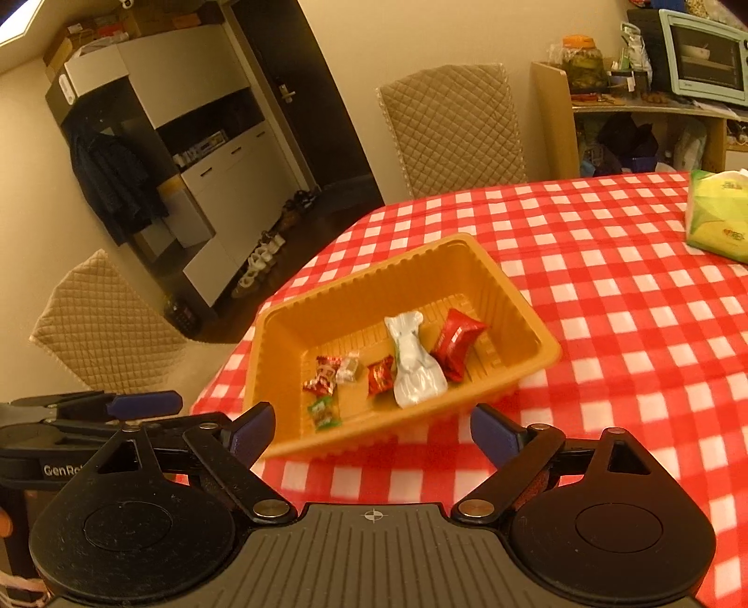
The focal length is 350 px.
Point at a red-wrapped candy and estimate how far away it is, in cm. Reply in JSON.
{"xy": [461, 330], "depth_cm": 32.2}
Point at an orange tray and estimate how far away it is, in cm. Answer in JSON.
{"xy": [336, 319], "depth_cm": 42.5}
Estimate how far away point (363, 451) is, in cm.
30.9
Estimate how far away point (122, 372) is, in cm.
102.4
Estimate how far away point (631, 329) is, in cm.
28.9
